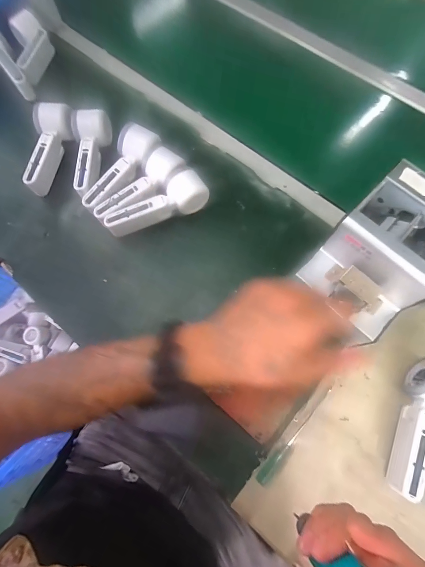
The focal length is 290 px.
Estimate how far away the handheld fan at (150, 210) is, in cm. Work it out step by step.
Edges: (113, 235), (204, 182)
Actual size: about 16.4 cm
Size in pixels = sqrt((204 - 113)^2 + (235 - 182)^2) = 105 px
Distance from the camera = focal length * actual size / size in pixels = 290 * 16.4 / 105 = 45.3 cm
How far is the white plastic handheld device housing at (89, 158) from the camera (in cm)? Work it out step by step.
Edges: (80, 109), (82, 197)
Actual size: about 14.5 cm
Size in pixels = sqrt((82 - 80)^2 + (197 - 109)^2) = 88 px
Distance from the camera = focal length * actual size / size in pixels = 290 * 14.5 / 88 = 47.8 cm
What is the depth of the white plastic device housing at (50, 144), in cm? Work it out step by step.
Edges: (56, 103), (42, 196)
Actual size: about 15.7 cm
Size in pixels = sqrt((56 - 42)^2 + (196 - 103)^2) = 94 px
Distance from the camera = focal length * actual size / size in pixels = 290 * 15.7 / 94 = 48.4 cm
